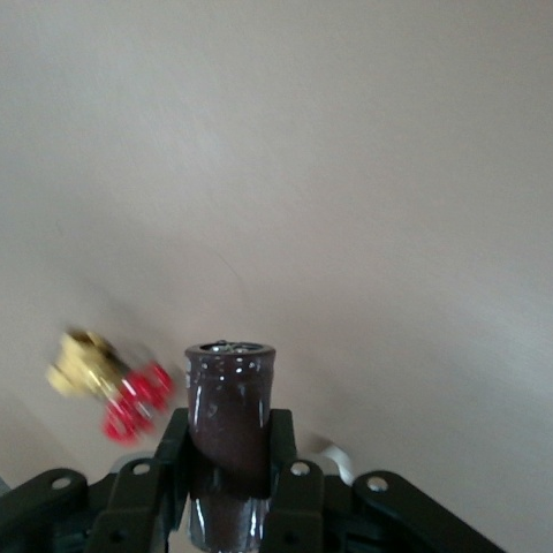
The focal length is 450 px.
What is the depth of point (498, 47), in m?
0.26
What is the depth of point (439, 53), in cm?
25.9
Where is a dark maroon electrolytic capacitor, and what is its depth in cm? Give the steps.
Location: (230, 373)
Edge pixels: (195, 447), (267, 447)
Span in pixels = 267 − 195 = 72 px
Real span ≈ 2.2 cm
Depth = focal length × real span ÷ span in pixels = 450 × 2.2 ÷ 72 = 13.8 cm
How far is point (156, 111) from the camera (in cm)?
27.7
